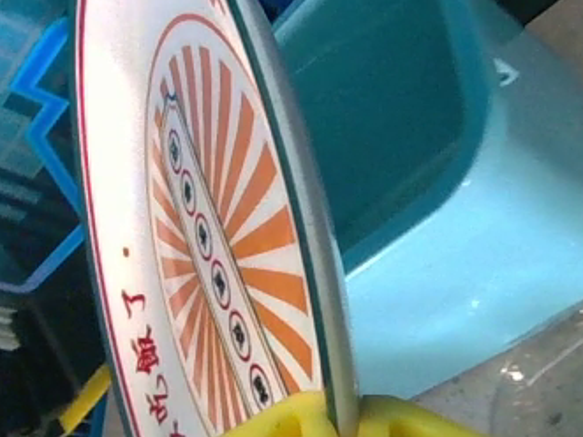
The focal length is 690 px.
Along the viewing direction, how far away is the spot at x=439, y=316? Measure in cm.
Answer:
~38.2 centimetres
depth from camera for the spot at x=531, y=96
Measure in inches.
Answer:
~13.9 inches
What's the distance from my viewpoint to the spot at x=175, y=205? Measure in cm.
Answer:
~17.8 centimetres
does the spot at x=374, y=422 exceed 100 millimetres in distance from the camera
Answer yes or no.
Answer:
No
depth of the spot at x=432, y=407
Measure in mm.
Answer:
~487 millimetres
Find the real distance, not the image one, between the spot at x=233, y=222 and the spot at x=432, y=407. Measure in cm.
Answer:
~38.6 centimetres
